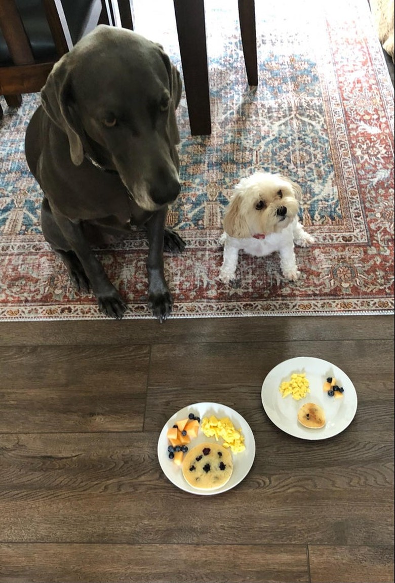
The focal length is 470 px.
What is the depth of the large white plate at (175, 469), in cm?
129.7
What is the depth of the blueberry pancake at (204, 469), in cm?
126.5
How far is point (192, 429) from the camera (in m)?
1.318
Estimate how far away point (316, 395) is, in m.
1.335
